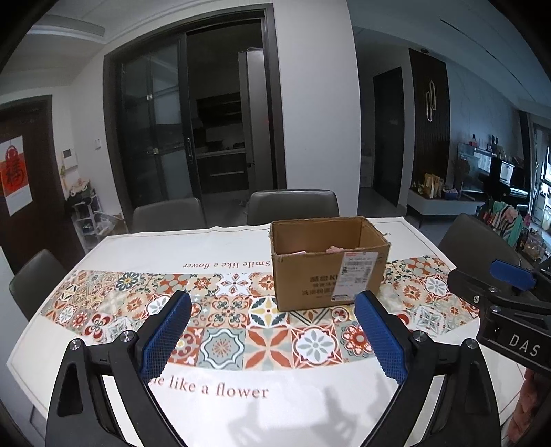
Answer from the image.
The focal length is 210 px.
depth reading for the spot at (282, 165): 153.0 cm
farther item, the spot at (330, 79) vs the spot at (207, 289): the spot at (330, 79)
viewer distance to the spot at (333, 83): 120.4 cm
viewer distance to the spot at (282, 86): 123.5 cm
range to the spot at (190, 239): 77.4 cm
